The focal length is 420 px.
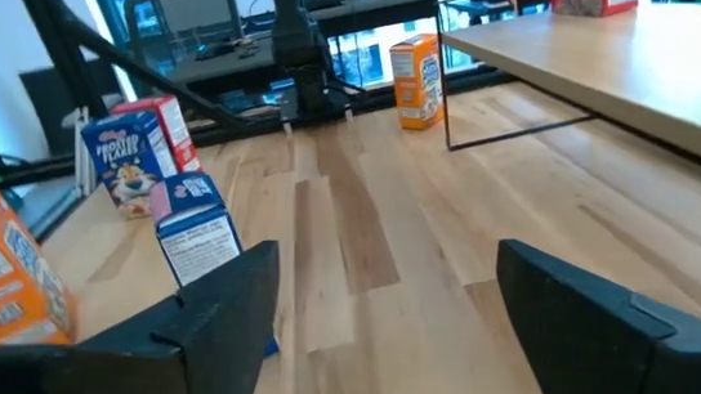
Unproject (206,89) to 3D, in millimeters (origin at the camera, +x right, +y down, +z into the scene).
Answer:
(-366, -275, 1059)

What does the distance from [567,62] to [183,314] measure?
11.68 inches

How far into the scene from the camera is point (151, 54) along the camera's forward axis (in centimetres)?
174.6

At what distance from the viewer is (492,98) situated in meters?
0.690

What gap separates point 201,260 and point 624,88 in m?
0.253

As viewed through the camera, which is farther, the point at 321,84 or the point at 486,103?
the point at 321,84

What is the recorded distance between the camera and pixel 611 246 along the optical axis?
33.1cm

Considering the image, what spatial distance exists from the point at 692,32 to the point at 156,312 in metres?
0.375

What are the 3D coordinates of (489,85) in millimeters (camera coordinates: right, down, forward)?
(252, -202, 750)

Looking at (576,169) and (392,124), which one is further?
(392,124)

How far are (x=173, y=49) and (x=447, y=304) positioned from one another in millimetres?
1771

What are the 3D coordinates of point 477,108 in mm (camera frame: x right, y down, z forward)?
(202, -141, 661)

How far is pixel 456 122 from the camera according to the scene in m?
0.621

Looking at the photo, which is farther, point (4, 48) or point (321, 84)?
point (4, 48)

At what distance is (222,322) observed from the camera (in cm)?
7.3

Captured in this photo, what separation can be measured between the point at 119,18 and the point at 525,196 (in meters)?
3.730

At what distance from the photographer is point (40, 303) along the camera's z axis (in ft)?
1.042

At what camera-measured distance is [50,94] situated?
124.26 inches

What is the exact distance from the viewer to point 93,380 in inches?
1.72

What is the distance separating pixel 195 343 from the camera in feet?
0.210

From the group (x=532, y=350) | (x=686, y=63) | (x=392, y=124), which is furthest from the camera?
(x=392, y=124)

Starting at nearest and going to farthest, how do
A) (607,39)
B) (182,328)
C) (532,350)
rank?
(182,328), (532,350), (607,39)

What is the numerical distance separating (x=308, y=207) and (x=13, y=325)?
274 millimetres
